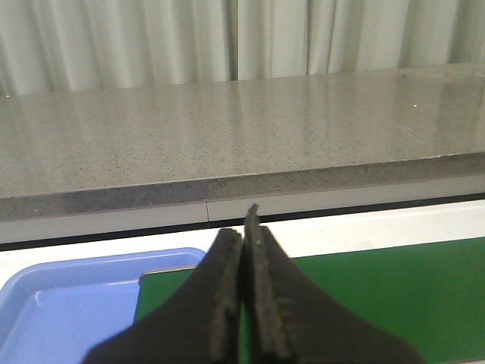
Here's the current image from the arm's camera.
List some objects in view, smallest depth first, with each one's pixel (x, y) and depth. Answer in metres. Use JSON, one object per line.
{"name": "green mat", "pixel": [431, 296], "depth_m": 0.375}
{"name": "blue plastic tray", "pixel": [54, 312], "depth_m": 0.471}
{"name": "gray stone slab", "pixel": [67, 154], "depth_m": 0.694}
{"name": "white curtain", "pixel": [46, 45], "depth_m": 1.100}

